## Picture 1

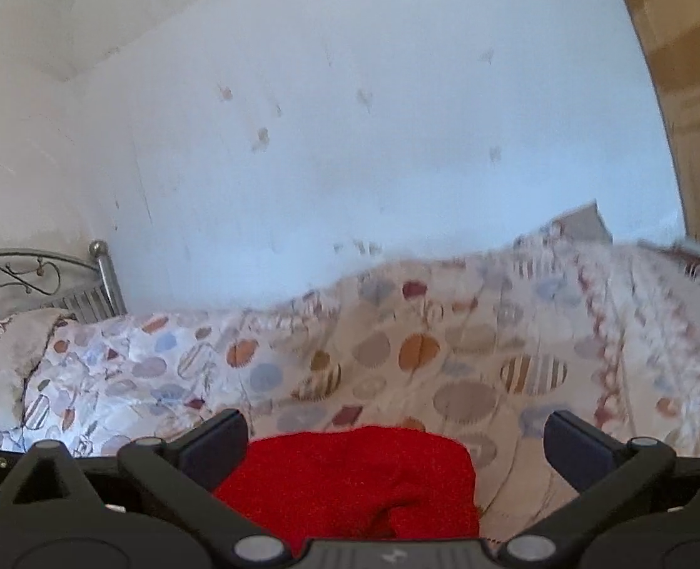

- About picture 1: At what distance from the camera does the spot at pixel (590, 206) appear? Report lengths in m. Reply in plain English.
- The spot at pixel (590, 206) sits 1.19 m from the camera.
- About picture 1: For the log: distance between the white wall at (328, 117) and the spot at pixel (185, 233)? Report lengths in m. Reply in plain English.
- The estimated distance from the spot at pixel (185, 233) to the white wall at (328, 117) is 0.74 m.
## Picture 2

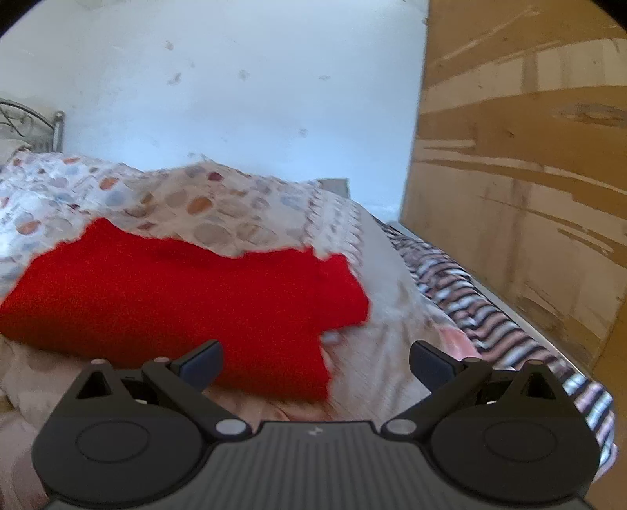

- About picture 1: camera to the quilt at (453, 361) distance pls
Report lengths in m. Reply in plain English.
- Seen from the camera, the quilt at (453, 361) lies at a depth of 0.59 m.
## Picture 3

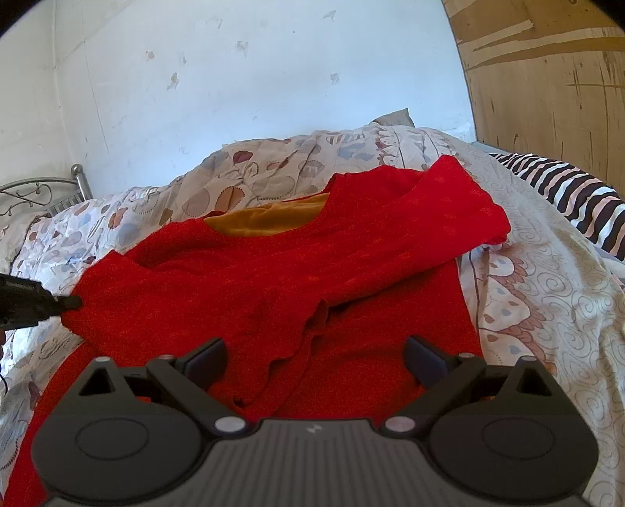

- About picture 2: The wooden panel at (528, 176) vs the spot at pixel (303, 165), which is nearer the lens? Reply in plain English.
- Of the spot at pixel (303, 165) and the wooden panel at (528, 176), the one nearer the lens is the wooden panel at (528, 176).
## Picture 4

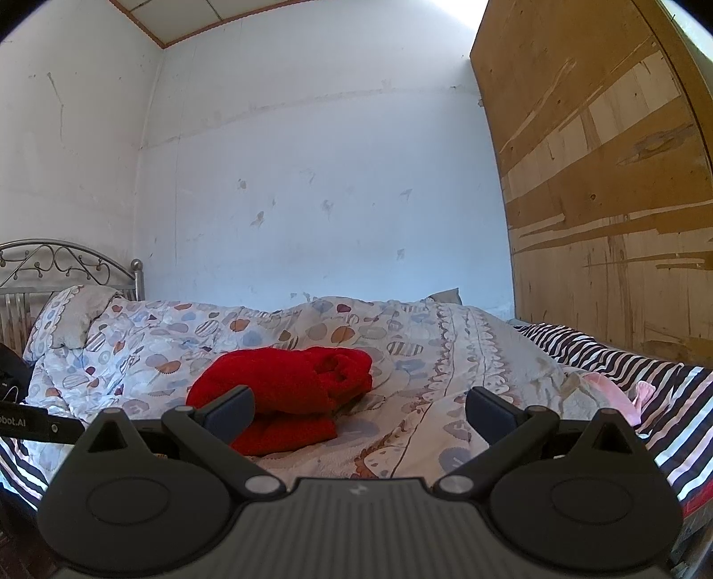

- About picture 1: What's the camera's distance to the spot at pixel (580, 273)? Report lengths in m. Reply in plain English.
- The range from the camera to the spot at pixel (580, 273) is 0.67 m.
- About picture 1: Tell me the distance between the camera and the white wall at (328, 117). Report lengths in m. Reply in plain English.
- The camera is separated from the white wall at (328, 117) by 1.56 m.
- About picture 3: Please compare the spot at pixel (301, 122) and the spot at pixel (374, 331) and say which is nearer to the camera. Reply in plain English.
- Of the spot at pixel (301, 122) and the spot at pixel (374, 331), nearest the camera position is the spot at pixel (374, 331).
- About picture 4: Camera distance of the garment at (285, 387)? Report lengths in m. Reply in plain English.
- The camera is separated from the garment at (285, 387) by 0.35 m.
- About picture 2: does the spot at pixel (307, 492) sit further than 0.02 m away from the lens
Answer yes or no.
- yes
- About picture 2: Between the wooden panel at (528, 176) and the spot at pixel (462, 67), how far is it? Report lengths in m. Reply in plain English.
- Taking depth into account, the spot at pixel (462, 67) and the wooden panel at (528, 176) are 0.68 m apart.
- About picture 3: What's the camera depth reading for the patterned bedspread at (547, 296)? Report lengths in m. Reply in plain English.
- The distance between the camera and the patterned bedspread at (547, 296) comes out to 0.14 m.
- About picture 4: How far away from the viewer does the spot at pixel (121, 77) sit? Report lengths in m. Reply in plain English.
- The spot at pixel (121, 77) appears at a camera distance of 1.44 m.
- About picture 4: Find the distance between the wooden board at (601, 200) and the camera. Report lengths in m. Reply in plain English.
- The estimated depth of the wooden board at (601, 200) from the camera is 0.79 m.
